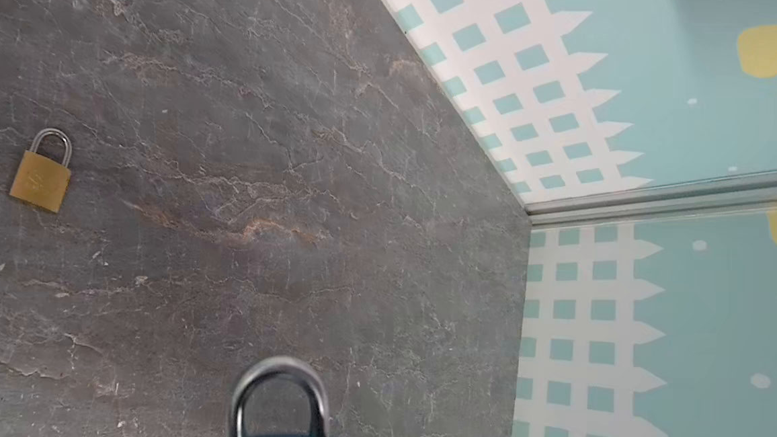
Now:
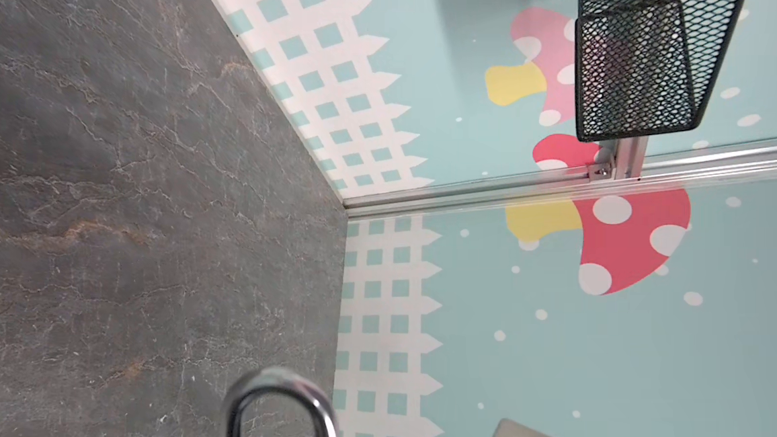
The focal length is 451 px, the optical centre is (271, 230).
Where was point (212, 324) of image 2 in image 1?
[378, 330]
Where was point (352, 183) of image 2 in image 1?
[537, 185]
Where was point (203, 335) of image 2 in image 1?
[369, 341]
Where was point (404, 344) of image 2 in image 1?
[608, 378]
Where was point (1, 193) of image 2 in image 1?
[191, 192]
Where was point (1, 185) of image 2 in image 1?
[192, 185]
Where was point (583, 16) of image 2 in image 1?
out of view
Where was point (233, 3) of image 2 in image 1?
out of view
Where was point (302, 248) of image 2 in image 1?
[477, 257]
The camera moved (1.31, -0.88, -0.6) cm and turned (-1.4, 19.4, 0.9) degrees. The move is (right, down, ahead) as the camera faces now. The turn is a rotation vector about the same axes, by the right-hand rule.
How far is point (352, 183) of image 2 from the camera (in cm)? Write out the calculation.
Match in image 1: (537, 185)
Lens distortion: small
Corrected for the turn = (537, 185) rotated by (1.4, -19.4, -0.9) degrees = (359, 177)
Shift in x = 359 - 352 = 7 px, too small to triangulate
Estimated depth ≈ 83.7 cm
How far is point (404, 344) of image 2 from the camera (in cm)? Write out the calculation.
Match in image 1: (608, 378)
Lens distortion: small, but non-square pixels can throw off triangulation
Estimated depth ≈ 73.9 cm
